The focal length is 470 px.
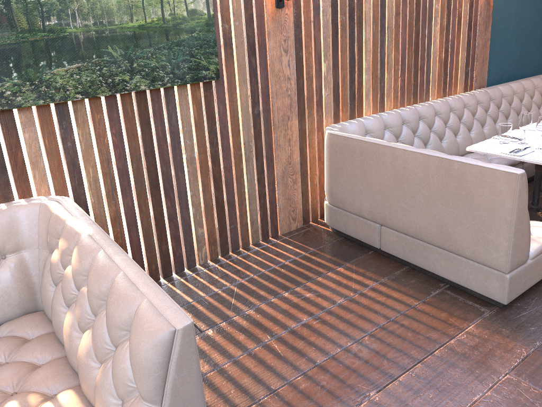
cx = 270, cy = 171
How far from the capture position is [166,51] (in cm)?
294

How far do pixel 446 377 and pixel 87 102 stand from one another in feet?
8.16

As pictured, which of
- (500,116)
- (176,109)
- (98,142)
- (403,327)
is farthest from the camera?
(500,116)

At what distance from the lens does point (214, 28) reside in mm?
3097

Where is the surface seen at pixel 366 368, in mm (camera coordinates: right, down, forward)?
(486, 1000, 2384)

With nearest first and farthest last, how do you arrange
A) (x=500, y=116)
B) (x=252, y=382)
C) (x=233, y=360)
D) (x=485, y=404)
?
1. (x=485, y=404)
2. (x=252, y=382)
3. (x=233, y=360)
4. (x=500, y=116)

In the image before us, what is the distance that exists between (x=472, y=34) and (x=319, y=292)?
3.44 m

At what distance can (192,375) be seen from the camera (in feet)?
4.84

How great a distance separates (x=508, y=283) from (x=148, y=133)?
7.76ft

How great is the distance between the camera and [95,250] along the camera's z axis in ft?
6.43

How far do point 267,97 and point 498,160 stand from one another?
2.41 metres

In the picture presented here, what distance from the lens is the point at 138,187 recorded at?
3094 millimetres

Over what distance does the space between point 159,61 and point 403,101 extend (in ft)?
8.28

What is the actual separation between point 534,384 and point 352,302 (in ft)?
3.43

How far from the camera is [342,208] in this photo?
3.70m

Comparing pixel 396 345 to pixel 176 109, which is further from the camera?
pixel 176 109

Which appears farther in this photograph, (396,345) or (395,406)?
(396,345)

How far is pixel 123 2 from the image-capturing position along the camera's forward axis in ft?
8.93

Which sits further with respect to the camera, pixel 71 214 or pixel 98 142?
pixel 98 142

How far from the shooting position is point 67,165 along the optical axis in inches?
110

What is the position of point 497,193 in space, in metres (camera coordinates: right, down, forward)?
(1.26, 0.12, 2.61)

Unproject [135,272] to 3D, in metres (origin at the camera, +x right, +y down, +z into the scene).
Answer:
(-0.50, 0.37, 1.73)

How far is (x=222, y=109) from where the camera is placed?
3341 millimetres
